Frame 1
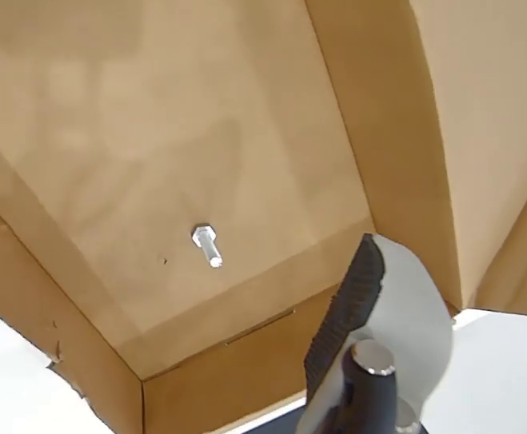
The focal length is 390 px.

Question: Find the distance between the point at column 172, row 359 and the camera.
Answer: about 27.4 cm

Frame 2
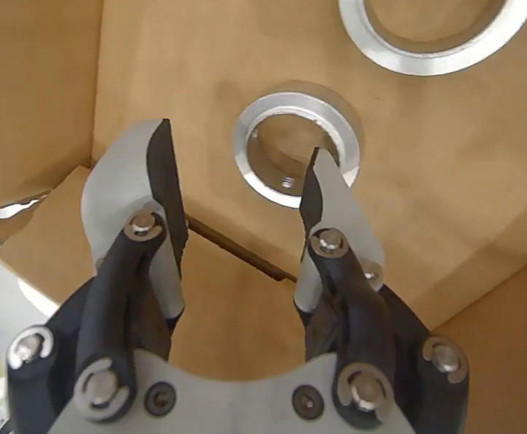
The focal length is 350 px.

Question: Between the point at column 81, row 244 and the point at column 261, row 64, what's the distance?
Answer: about 12.3 cm

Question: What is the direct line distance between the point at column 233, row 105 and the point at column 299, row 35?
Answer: about 3.9 cm

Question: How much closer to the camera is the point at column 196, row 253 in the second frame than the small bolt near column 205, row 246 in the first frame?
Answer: 5.5 cm

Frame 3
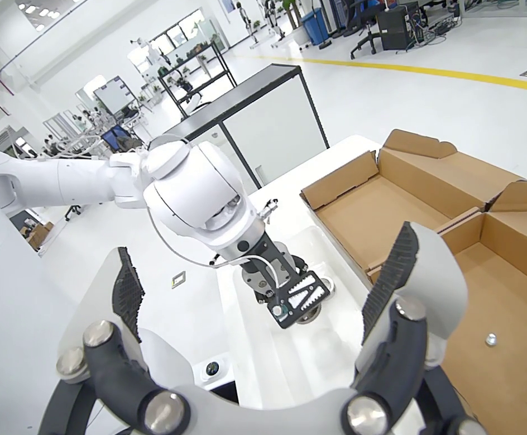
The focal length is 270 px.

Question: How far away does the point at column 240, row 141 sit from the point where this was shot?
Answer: about 108.3 cm

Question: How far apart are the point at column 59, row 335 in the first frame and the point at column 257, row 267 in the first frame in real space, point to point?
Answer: about 13.3 cm

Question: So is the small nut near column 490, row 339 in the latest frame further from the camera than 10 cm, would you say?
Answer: yes

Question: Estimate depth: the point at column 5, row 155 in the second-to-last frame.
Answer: about 14.9 cm

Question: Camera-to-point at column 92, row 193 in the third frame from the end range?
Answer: about 21.2 cm

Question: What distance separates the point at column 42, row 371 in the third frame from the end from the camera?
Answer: about 25.1 cm

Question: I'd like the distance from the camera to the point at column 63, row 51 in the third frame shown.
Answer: about 504.0 cm

